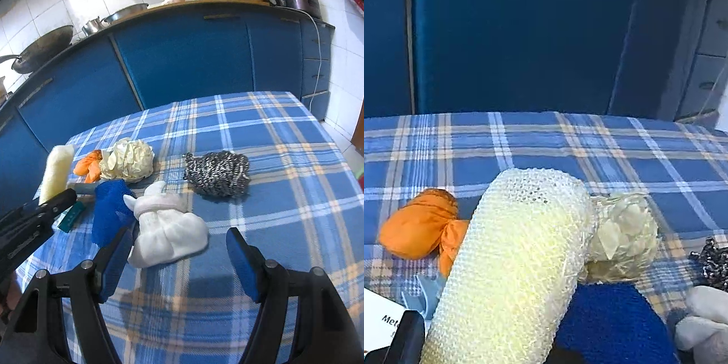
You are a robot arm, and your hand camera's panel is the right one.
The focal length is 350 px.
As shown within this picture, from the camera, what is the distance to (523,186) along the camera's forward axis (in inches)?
4.08

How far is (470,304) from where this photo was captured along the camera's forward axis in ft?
0.292

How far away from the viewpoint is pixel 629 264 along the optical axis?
0.168 meters

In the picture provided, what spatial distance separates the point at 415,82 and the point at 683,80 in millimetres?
818

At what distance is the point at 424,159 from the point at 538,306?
0.207 m

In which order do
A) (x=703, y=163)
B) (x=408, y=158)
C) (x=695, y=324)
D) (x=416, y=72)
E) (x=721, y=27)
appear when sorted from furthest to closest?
(x=721, y=27) > (x=416, y=72) > (x=703, y=163) > (x=408, y=158) > (x=695, y=324)

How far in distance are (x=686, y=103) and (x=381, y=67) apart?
963mm

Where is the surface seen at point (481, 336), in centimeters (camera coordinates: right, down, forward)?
(-1.6, 4.0, 8.3)

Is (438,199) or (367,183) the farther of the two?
(367,183)

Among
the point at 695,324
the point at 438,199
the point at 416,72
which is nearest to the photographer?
the point at 695,324

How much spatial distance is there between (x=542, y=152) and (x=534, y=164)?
0.021 m

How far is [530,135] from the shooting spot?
314mm

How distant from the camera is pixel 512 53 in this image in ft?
1.813

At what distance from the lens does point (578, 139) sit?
32.4 cm

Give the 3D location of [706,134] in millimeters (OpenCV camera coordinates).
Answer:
(198, -61, 395)

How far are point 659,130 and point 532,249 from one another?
31.9 centimetres

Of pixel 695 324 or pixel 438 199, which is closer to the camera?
pixel 695 324

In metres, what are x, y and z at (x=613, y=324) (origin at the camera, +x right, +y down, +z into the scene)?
(0.031, 0.060, 0.141)

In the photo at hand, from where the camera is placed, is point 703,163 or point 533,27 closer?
point 703,163

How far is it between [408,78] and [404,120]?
187 millimetres

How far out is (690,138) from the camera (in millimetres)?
377

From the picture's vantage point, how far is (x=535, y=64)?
601 mm

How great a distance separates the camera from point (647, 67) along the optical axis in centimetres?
82.9
